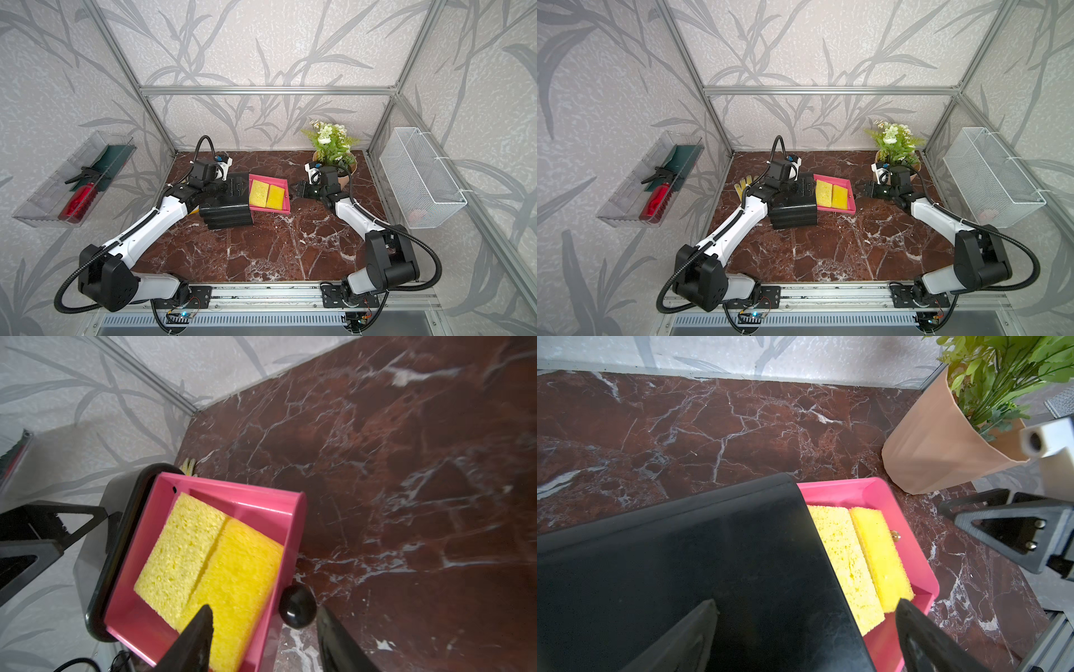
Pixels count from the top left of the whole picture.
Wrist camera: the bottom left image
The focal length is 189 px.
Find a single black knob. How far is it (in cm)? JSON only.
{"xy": [297, 606], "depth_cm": 14.0}
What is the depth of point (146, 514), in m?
0.221
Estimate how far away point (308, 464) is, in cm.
29.9
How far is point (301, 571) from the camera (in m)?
0.253
